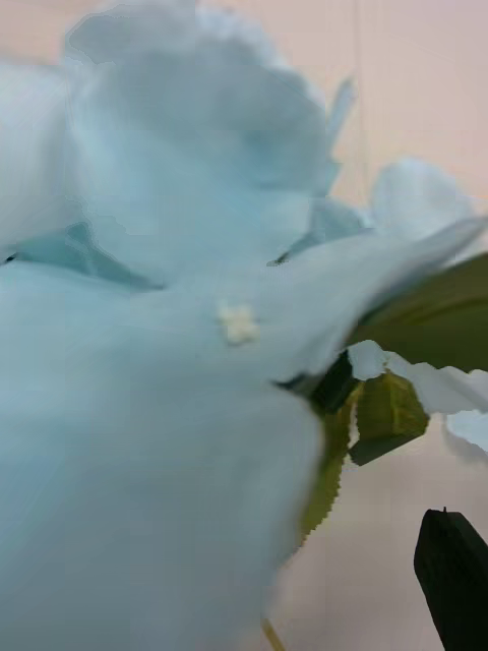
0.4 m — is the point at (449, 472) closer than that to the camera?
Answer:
Yep
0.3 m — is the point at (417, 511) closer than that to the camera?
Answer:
Yep
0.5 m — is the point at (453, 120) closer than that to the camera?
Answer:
Yep
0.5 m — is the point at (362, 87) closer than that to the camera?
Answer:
Yep
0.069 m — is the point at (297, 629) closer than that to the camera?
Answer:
Nope
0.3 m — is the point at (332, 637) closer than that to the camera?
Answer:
Yep
